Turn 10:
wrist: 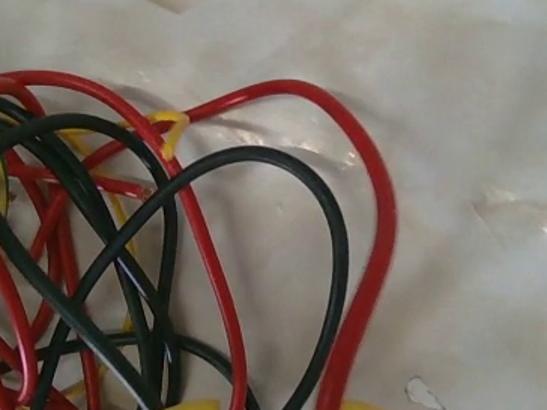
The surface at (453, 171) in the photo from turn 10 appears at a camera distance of 12.8 centimeters.
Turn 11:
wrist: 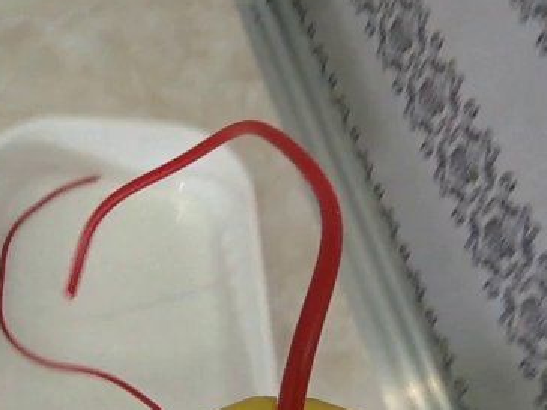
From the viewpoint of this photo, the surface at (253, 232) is 36.1 centimeters away.
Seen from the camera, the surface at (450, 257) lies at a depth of 46.2 centimeters.
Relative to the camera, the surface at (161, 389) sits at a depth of 36.5 centimeters.
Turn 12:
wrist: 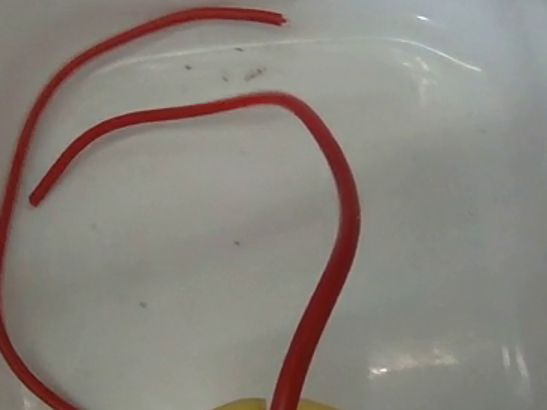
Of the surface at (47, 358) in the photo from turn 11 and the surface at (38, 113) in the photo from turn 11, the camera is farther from the surface at (38, 113) in the photo from turn 11.
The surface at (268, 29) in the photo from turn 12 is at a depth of 16.2 centimeters.
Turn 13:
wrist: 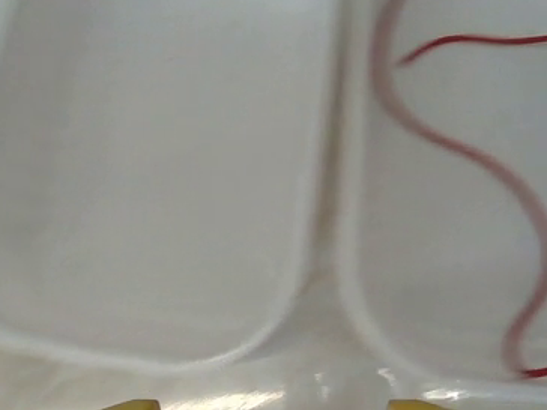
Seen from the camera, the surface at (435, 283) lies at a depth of 28.9 centimeters.
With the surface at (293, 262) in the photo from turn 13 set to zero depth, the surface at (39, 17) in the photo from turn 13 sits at 7.0 centimeters.
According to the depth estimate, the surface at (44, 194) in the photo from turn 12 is 16.0 centimeters from the camera.
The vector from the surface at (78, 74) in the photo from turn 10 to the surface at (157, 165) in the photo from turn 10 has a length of 3.2 centimeters.
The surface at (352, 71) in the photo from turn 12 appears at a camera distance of 16.0 centimeters.
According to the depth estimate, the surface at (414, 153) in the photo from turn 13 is 30.6 centimeters from the camera.
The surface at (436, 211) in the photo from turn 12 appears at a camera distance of 15.2 centimeters.
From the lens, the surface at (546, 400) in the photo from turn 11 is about 39.9 centimeters away.
